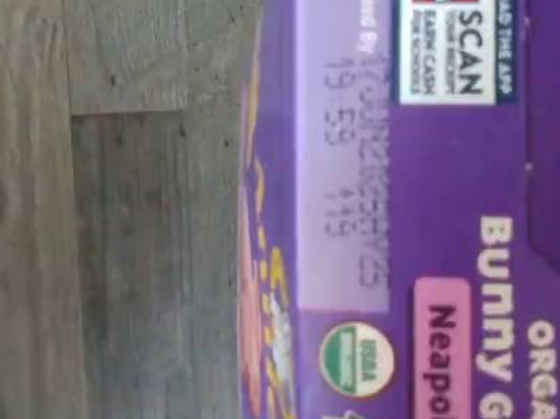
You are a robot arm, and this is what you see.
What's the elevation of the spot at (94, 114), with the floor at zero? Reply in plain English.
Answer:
Its height is 0.0cm.
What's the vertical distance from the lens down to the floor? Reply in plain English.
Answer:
The camera is at 59.8cm.
